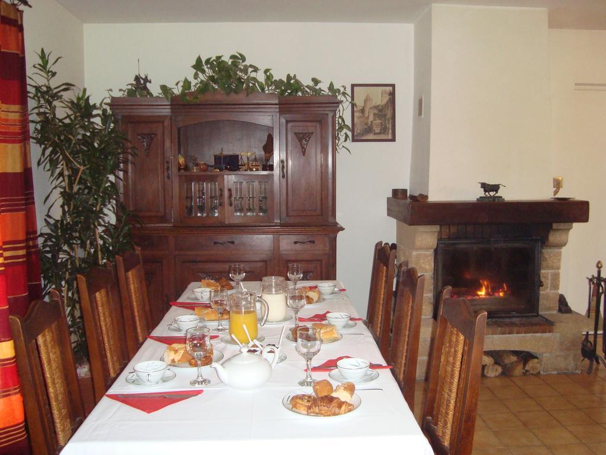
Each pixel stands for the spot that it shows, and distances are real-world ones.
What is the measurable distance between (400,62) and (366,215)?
120 cm

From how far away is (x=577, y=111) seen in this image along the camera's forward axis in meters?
4.50

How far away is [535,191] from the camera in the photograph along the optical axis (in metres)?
3.98

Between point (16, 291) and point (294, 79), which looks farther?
point (294, 79)

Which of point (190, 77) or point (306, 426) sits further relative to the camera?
point (190, 77)

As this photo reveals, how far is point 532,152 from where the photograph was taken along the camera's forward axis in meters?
3.96

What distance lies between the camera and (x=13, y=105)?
2.69 meters

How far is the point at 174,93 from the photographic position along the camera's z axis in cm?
403

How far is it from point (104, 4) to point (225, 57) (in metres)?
0.92

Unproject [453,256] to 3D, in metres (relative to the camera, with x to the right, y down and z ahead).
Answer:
(1.05, 0.20, 3.92)

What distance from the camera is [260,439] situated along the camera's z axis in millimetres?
1297

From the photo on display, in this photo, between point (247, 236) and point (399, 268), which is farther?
point (247, 236)

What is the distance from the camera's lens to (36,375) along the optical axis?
1.54m

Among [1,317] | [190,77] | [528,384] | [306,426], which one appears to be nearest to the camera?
[306,426]

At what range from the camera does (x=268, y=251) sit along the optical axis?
155 inches

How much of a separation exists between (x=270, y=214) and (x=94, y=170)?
1223 millimetres

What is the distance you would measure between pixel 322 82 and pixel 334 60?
0.19m

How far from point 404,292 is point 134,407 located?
122cm

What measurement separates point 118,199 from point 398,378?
2.34 metres

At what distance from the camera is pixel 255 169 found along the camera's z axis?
4082 millimetres

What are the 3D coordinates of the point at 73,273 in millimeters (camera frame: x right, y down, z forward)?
(-1366, 273, 3359)

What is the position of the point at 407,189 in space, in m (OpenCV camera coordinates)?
(0.81, -0.29, 4.39)

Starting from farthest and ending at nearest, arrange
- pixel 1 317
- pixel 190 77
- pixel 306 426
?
pixel 190 77
pixel 1 317
pixel 306 426
